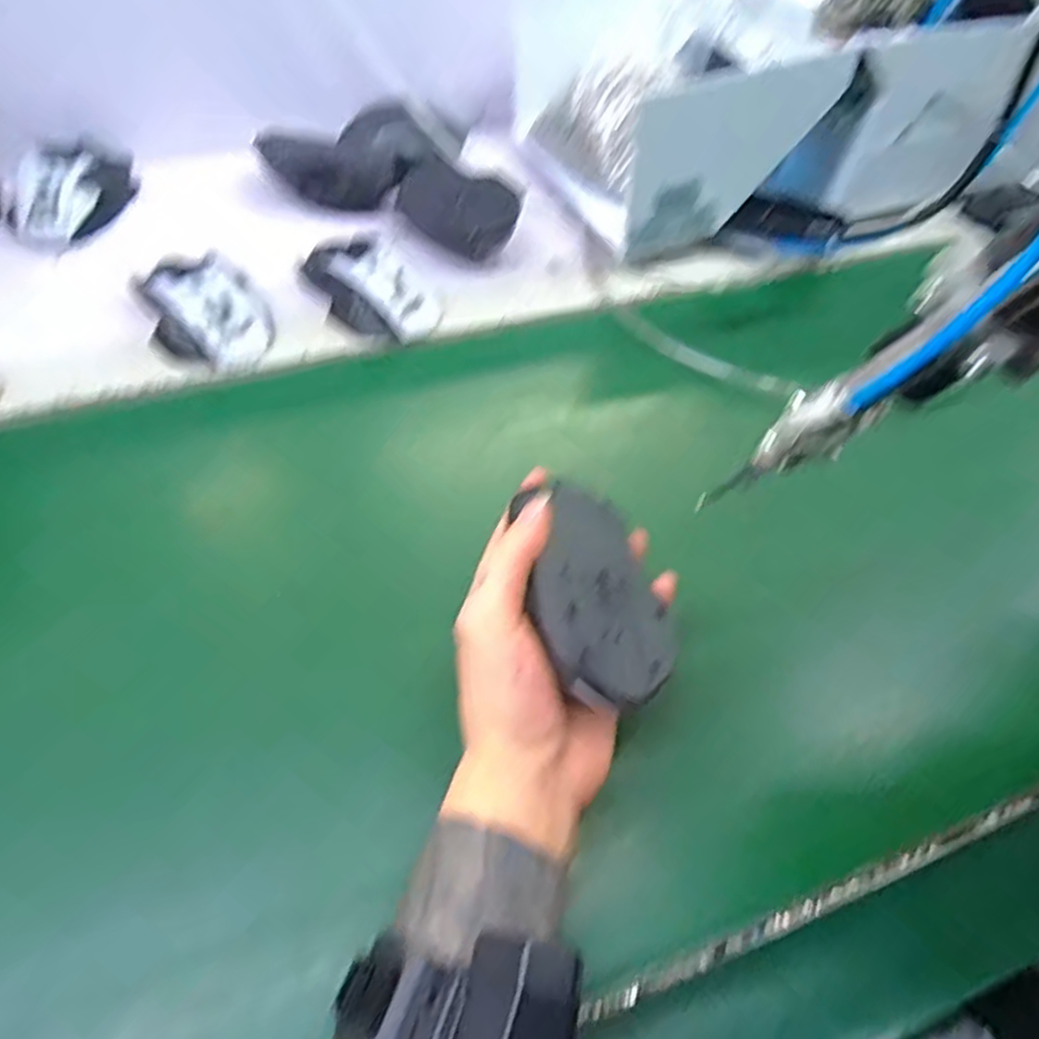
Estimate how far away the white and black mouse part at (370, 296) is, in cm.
52.5
